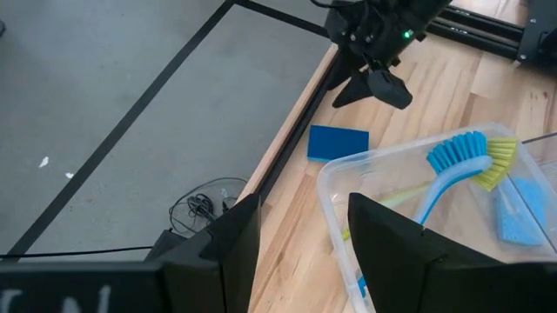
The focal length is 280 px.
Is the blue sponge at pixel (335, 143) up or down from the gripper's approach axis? Down
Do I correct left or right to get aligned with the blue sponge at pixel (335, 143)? Right
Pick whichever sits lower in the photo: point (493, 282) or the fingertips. Point (493, 282)
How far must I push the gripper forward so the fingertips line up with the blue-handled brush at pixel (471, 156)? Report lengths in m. Approx. 0.204 metres
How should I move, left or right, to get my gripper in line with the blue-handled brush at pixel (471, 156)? Right
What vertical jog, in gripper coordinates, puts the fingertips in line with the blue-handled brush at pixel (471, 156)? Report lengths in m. Down by 0.051 metres
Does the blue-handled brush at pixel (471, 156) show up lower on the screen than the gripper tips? No
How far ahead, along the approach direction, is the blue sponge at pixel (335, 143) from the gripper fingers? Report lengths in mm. Approx. 380 millimetres
